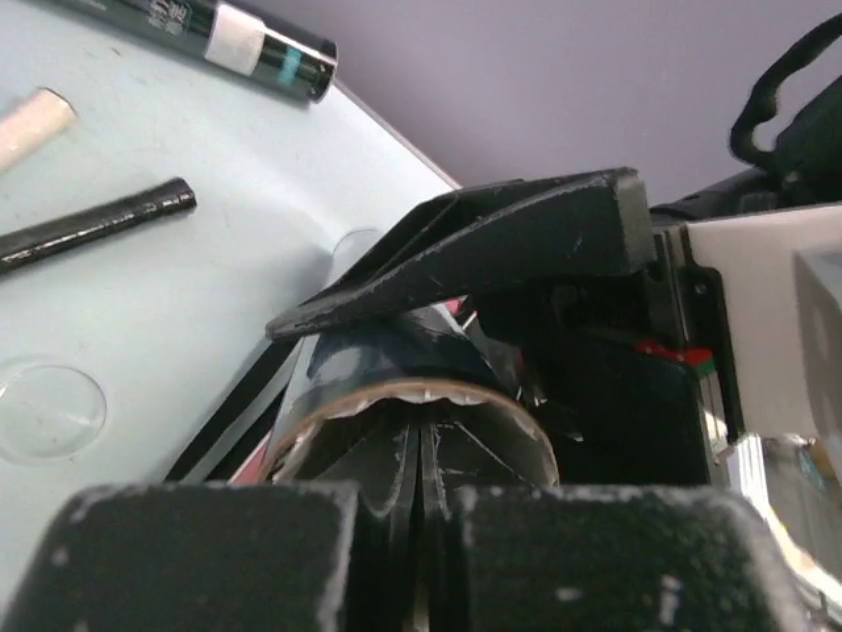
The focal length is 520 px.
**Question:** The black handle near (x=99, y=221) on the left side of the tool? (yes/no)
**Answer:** yes

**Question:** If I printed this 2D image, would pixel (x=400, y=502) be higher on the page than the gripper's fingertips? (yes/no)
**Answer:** no

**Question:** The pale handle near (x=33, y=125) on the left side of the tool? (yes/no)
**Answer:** yes

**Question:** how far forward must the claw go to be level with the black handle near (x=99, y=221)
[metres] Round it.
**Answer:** 0.21 metres

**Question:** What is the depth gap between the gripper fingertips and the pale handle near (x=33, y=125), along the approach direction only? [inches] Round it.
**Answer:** 10 inches

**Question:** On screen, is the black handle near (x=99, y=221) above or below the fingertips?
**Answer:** above

